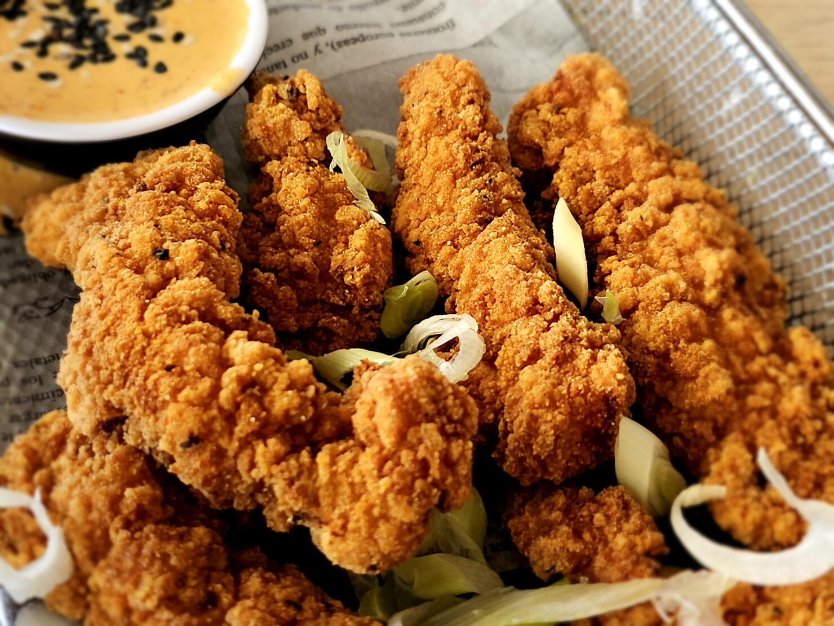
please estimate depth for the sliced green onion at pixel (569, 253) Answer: 24.2 centimeters.
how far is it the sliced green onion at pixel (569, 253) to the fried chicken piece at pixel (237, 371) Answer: 9.5 centimeters.
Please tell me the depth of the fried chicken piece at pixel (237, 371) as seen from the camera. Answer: 19.5 centimeters.
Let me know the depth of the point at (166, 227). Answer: 21.6 centimeters.
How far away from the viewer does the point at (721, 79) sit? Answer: 25.9 centimeters.
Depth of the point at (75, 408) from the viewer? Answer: 20.1 centimeters.
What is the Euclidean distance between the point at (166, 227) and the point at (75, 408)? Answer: 4.6 centimeters.
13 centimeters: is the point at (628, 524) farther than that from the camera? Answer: Yes.
